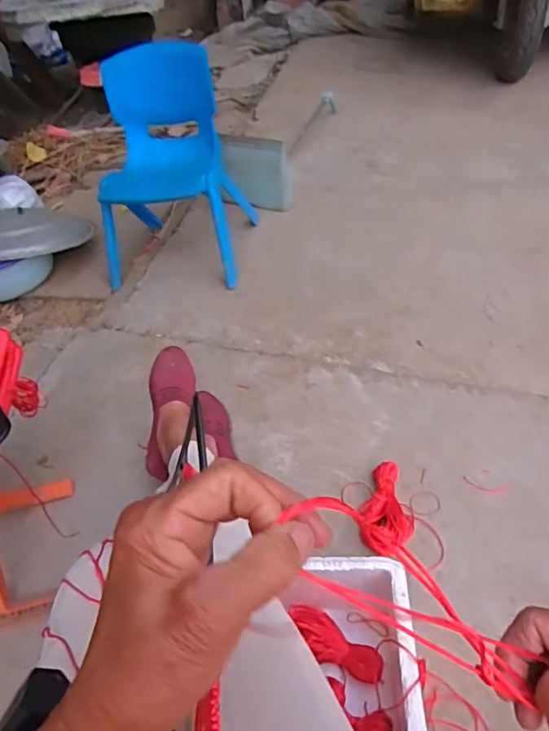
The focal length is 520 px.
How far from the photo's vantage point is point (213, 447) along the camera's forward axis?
919 mm

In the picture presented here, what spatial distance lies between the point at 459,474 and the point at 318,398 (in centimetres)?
32.3

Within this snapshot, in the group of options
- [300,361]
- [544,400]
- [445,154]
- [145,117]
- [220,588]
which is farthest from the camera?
[445,154]

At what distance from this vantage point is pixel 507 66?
7.806 feet

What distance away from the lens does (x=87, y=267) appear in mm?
1572

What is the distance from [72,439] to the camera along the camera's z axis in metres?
1.091

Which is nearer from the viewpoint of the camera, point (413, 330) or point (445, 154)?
point (413, 330)

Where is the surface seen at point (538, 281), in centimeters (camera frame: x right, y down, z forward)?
(67.9, -21.7, 132.8)

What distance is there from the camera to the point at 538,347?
116.9 cm

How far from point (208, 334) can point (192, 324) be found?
0.062 m

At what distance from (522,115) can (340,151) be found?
78.2 cm

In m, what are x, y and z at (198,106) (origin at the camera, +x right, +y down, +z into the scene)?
(-0.203, -0.692, 1.379)

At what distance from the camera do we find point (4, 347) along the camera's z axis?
2.470 feet

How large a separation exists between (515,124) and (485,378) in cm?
141.0

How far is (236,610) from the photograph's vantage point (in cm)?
19.3

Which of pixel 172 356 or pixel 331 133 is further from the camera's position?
pixel 331 133

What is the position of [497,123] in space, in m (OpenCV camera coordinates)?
(0.881, -0.958, 2.043)

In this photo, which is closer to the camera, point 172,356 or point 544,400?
point 172,356

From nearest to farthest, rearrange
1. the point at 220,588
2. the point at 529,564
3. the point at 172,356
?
the point at 220,588
the point at 529,564
the point at 172,356

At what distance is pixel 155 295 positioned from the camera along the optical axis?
142.9 centimetres

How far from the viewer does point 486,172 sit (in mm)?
1749

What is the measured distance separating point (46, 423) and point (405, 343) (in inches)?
32.47

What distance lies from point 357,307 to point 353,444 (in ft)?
1.418
